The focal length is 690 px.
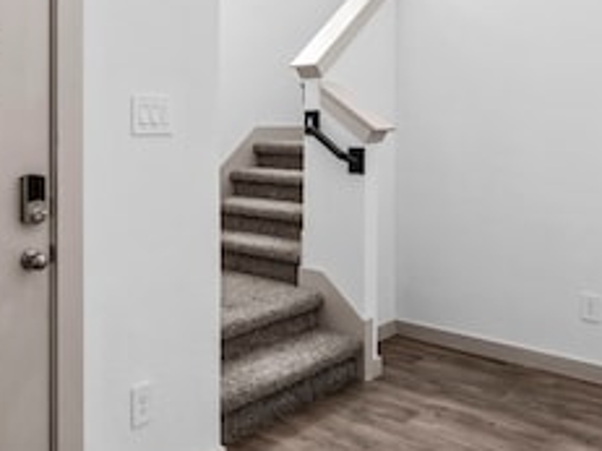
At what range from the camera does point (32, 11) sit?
1.80 meters

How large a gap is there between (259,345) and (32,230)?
4.91 feet

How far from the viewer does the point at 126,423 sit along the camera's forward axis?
226cm

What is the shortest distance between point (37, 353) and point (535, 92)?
2.63 metres

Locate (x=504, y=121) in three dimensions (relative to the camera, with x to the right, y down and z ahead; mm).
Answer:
(1044, -562, 3565)

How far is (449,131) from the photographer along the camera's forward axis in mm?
3759

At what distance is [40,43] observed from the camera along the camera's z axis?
1.84 meters

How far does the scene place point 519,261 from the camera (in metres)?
3.61

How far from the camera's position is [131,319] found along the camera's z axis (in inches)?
87.4

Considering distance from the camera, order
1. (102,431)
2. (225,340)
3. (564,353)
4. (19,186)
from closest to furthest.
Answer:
1. (19,186)
2. (102,431)
3. (225,340)
4. (564,353)

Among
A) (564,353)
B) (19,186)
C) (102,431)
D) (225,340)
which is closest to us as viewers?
(19,186)

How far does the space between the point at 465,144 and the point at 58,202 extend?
240 cm

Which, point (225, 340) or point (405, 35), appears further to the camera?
point (405, 35)

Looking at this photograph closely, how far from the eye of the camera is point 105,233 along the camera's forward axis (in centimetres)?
209

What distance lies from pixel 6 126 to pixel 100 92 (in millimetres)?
317

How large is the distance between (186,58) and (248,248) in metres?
1.62

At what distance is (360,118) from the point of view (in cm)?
324

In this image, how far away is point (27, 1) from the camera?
5.86 ft

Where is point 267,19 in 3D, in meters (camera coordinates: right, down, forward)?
(-0.25, -1.48, 4.71)

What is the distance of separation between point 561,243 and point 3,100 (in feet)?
8.87

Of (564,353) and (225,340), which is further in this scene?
(564,353)

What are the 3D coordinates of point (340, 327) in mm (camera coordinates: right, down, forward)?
(179, 464, 3462)
